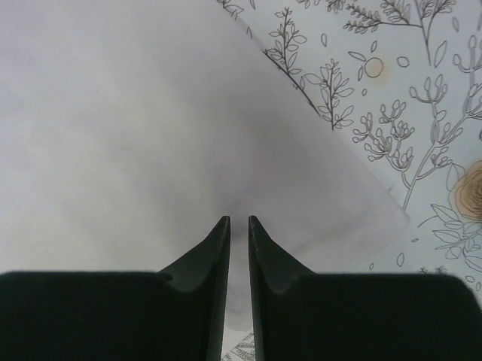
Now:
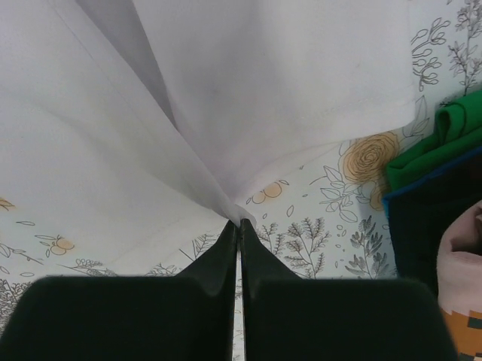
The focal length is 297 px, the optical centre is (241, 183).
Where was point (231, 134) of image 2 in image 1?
[323, 181]
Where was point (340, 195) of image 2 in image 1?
[459, 237]
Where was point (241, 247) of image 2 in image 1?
on the gripper
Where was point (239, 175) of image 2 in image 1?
[336, 221]
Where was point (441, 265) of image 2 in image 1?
out of view
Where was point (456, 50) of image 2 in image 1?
out of view
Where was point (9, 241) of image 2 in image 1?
hidden
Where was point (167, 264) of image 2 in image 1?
hidden
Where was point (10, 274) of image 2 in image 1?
hidden
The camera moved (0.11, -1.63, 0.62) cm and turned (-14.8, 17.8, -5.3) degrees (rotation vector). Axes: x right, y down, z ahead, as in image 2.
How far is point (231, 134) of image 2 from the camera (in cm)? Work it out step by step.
Same point in image 1: (323, 181)
Lens distortion: small
With the camera's turn undone = (323, 181) rotated by (14.8, -17.8, 5.3) degrees = (233, 107)
Disparity in y = 107 − 134 = -27 px
Pixels from centre = 107 − 183 = -76 px
Depth = (focal length × move down − pixels from centre × move ahead) / disparity = (297 × (-1.63) − (-76) × 0.62) / (-27) = (-484.11 − (-47.12)) / (-27) = -436.99 / (-27) = 16.2 cm
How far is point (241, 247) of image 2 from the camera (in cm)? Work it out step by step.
Same point in image 1: it moves with the camera, so can't triangulate
Estimated depth ≈ 10.3 cm
